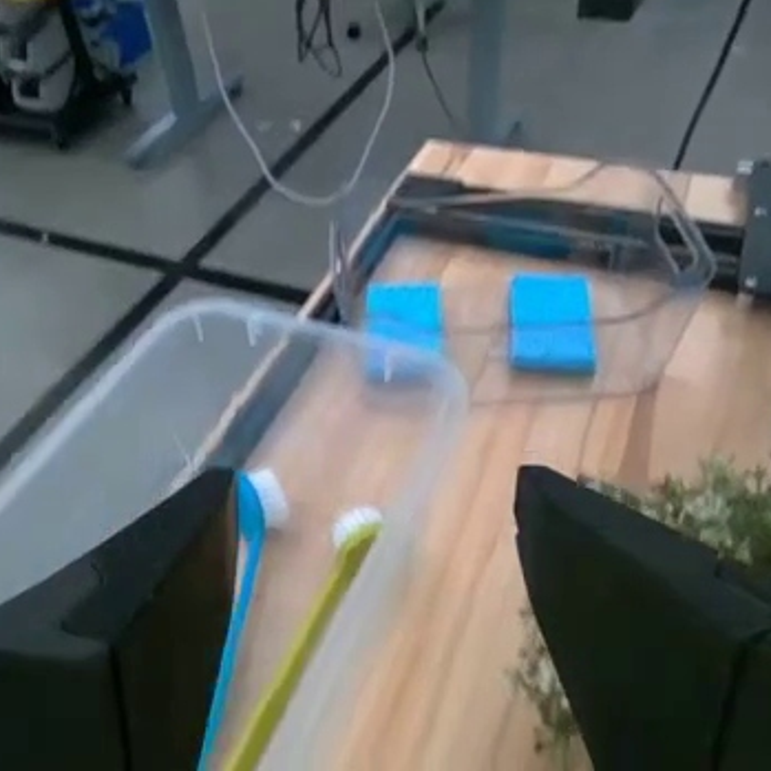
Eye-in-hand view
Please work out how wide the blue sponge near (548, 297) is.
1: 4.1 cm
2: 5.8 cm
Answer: 2
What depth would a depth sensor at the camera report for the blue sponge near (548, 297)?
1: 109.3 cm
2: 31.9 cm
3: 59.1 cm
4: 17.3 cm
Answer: 3
